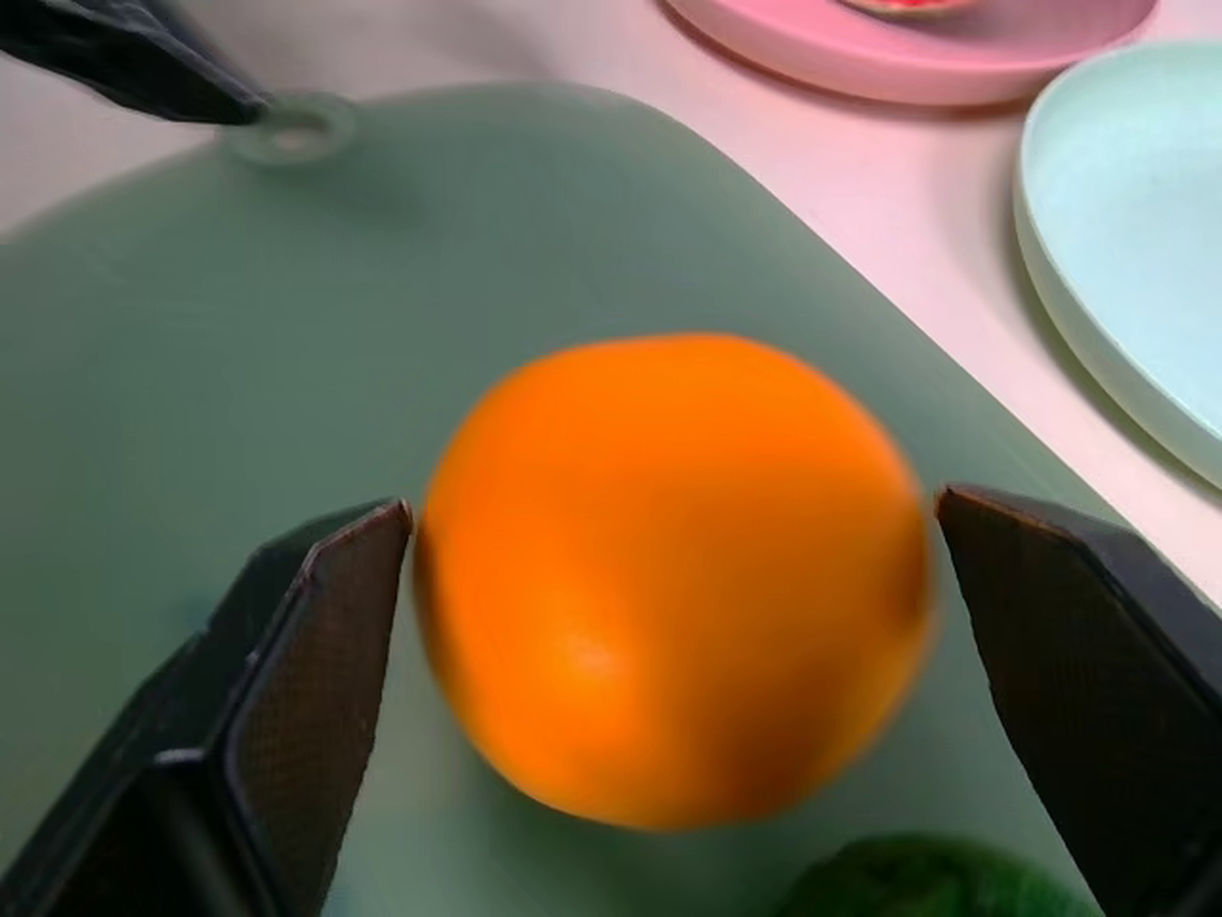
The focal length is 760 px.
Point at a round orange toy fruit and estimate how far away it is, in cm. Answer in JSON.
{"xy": [673, 575], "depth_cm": 8.2}
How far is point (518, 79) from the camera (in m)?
0.244
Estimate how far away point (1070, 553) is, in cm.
7.2
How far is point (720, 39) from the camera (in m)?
0.248
